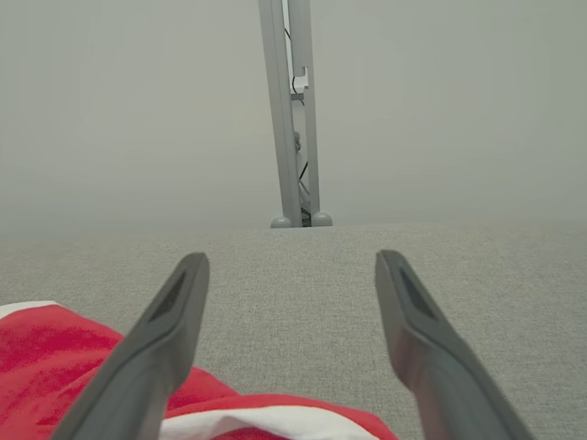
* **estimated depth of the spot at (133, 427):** 0.064 meters.
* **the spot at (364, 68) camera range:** 0.655 meters.
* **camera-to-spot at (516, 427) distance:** 0.060 meters.
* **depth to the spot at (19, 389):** 0.239 meters.
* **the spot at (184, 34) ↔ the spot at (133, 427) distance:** 0.669 meters.
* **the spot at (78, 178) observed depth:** 0.747 meters.
